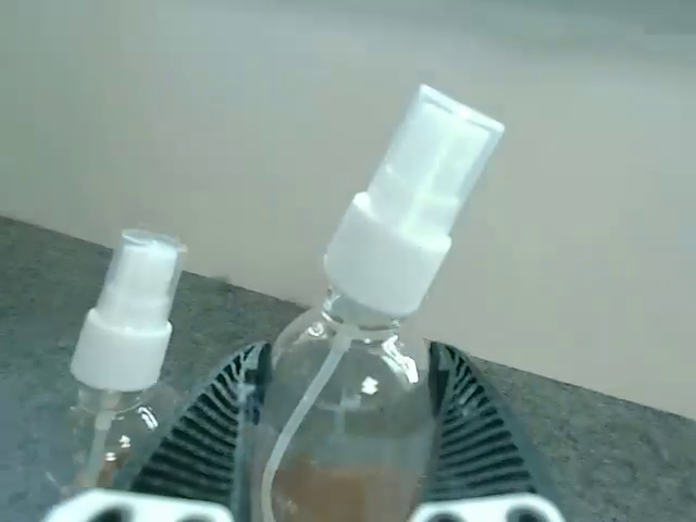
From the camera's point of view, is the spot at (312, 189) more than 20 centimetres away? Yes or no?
Yes

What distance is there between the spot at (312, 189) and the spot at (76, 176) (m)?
My estimate is 0.217 metres.

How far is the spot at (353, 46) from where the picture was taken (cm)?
Around 30.4 centimetres.

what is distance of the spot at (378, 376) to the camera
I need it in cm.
It's 11.1 centimetres away.

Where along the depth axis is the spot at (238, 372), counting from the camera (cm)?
The depth is 10.8 centimetres.

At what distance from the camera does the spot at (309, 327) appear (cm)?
Approximately 11.7 centimetres.

